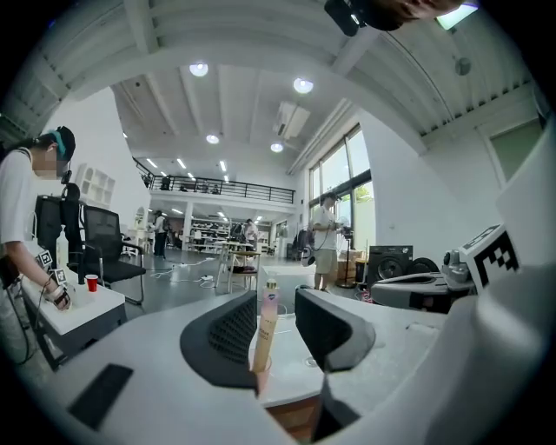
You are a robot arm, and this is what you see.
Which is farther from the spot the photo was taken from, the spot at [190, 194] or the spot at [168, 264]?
The spot at [190, 194] lies farther out.
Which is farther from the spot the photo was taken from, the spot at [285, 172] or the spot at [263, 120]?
The spot at [285, 172] lies farther out.
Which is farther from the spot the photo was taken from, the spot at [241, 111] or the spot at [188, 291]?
The spot at [241, 111] lies farther out.
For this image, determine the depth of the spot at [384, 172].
2.16 m from the camera.
